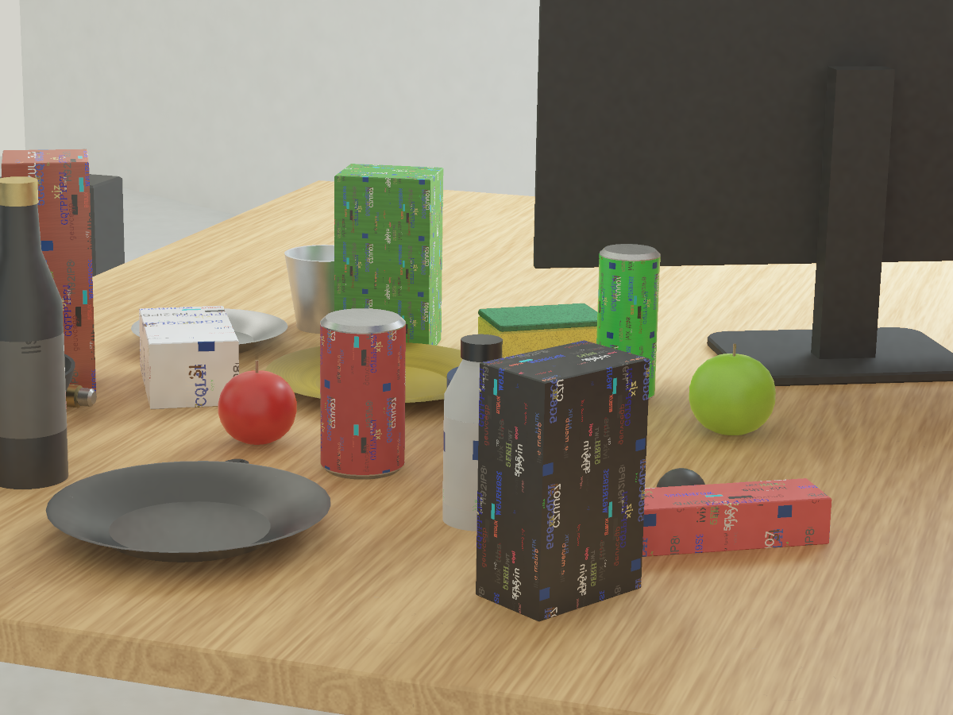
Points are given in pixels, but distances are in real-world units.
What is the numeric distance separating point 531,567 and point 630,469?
9.5cm

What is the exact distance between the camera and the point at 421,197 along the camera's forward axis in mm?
1924

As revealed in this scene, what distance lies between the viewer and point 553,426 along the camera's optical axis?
4.271ft

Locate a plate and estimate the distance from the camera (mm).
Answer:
(188, 509), 1518 mm

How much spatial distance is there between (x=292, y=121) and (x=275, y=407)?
413.7cm

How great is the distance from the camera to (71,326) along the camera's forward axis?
1796 mm

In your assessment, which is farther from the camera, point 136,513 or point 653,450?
point 653,450

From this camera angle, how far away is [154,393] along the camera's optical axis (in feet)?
5.828

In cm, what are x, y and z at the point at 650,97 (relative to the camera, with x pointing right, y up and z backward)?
(15.7, 23.5, -187.9)

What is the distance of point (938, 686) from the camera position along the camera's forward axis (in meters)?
1.242

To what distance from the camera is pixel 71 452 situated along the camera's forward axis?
1.660 m

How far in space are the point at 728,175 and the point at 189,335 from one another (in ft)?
1.691

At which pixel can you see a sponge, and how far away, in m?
(538, 326), 1.958 m

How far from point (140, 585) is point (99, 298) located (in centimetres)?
84.0

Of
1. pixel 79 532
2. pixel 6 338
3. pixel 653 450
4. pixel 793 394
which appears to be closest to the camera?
pixel 79 532

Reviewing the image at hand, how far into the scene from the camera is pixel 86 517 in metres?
1.477

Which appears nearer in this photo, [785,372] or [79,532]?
[79,532]

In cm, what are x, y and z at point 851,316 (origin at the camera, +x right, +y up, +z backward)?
(35.0, 3.8, -193.6)

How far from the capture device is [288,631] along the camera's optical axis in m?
1.309
